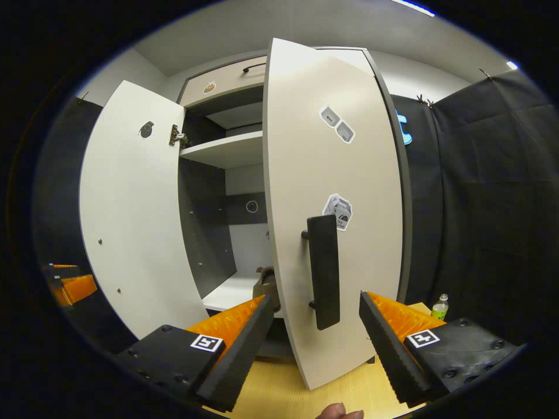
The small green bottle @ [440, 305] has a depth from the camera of 391 millimetres.
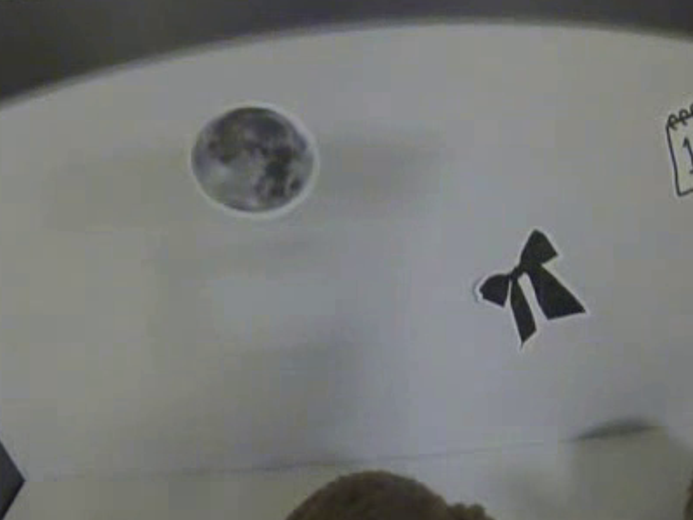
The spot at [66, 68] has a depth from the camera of 149 millimetres.
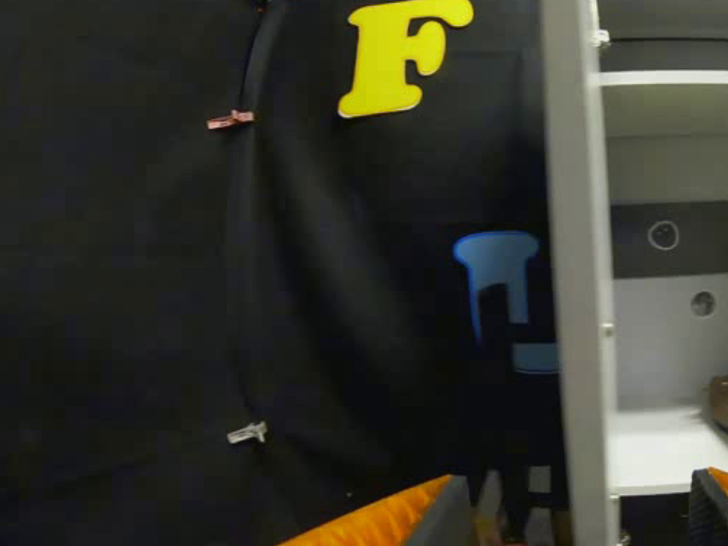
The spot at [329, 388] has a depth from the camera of 988 millimetres.
